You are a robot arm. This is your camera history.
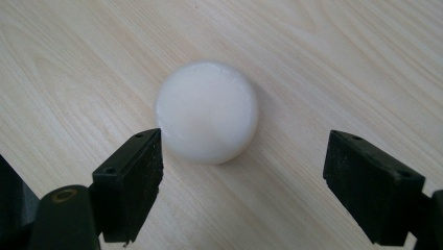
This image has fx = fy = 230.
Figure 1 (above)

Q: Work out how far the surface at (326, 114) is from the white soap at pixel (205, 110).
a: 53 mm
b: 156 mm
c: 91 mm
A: c: 91 mm
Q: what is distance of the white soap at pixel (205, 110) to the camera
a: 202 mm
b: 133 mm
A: b: 133 mm
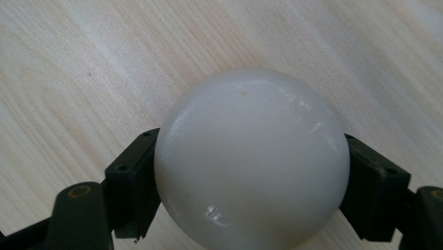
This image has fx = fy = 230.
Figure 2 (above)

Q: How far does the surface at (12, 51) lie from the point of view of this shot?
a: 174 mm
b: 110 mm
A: b: 110 mm
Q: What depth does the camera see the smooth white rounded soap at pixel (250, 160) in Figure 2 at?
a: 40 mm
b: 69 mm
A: b: 69 mm
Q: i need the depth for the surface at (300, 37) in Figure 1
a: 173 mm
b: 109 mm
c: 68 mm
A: a: 173 mm
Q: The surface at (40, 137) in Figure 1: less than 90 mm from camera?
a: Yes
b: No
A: b: No
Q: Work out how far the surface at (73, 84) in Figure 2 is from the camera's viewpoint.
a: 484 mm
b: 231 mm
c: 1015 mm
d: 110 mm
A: d: 110 mm
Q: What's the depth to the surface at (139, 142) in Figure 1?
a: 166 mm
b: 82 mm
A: b: 82 mm
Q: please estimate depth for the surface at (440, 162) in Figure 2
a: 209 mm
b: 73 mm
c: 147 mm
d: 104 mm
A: d: 104 mm
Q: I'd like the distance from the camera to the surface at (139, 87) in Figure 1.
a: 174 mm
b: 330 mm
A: a: 174 mm
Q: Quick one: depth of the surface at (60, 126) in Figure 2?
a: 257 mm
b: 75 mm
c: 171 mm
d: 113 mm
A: d: 113 mm
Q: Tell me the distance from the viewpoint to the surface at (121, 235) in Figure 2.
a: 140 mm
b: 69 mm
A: b: 69 mm
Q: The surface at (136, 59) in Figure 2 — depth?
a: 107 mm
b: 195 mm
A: a: 107 mm
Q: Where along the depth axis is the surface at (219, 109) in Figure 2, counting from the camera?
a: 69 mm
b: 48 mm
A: a: 69 mm
